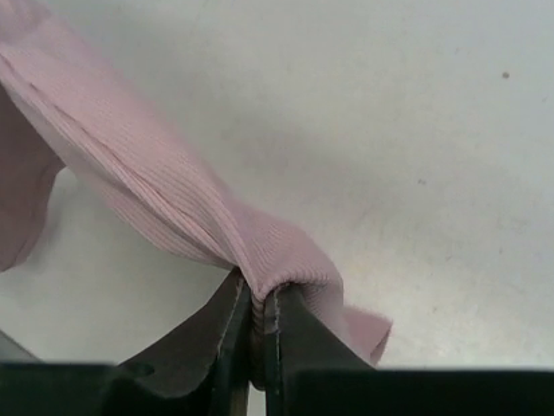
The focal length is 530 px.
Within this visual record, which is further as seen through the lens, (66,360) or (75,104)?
(66,360)

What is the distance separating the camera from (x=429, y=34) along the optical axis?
543 mm

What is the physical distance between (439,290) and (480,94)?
19.9 cm

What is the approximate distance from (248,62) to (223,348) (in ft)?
1.719

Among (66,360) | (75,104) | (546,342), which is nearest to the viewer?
(75,104)

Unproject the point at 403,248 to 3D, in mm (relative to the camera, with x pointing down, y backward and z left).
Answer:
(38, -485, -117)

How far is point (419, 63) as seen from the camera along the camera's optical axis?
0.536 meters

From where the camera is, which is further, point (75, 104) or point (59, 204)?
point (59, 204)

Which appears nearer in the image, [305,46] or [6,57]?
[6,57]

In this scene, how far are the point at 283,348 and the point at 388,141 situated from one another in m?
0.456

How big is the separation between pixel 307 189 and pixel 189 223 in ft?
1.206

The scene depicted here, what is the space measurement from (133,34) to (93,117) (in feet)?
1.634

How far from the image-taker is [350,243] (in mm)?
497

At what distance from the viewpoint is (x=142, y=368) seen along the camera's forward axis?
75mm

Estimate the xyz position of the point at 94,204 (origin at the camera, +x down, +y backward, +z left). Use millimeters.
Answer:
(-3, -563, 195)

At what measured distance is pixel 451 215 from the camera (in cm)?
48.5

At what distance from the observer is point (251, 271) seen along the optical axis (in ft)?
0.433

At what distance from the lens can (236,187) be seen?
1.759ft

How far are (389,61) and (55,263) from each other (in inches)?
16.06

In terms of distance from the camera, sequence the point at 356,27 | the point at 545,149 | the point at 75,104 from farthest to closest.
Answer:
1. the point at 356,27
2. the point at 545,149
3. the point at 75,104

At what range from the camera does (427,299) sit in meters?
0.468

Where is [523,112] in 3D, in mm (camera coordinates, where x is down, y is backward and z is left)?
(-92, -500, -237)

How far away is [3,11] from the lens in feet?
0.577
